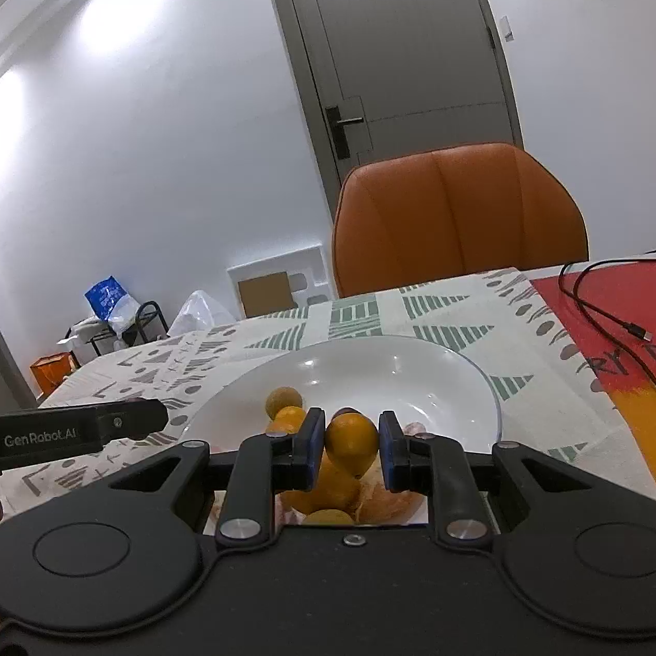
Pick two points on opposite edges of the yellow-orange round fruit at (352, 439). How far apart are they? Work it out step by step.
Actual size ≈ 1.8 cm
Edge pixels: (336, 464), (368, 418)
Size in pixels = √((368 − 336)² + (464 − 418)²) = 56 px
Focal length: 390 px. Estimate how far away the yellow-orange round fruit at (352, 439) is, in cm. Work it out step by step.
Depth = focal length × actual size ÷ size in pixels = 390 × 1.8 ÷ 56 = 12.5 cm
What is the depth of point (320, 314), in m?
0.467
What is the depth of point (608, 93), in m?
0.719
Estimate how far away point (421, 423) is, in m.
0.245
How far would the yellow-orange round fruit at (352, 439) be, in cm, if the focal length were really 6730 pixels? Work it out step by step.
Depth = focal length × actual size ÷ size in pixels = 6730 × 1.8 ÷ 56 = 216.3 cm
